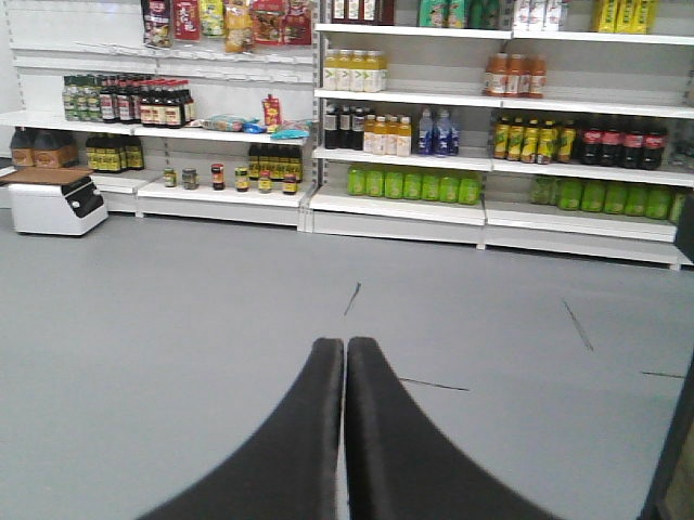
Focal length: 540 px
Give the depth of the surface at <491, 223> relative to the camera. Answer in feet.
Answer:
8.5 ft
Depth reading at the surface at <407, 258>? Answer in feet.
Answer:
8.3 ft
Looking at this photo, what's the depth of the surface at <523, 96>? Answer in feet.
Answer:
8.5 ft
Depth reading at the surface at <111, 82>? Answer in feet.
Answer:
9.3 ft
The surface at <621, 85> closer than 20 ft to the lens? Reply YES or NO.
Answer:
YES
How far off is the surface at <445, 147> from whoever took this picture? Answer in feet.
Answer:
8.7 ft
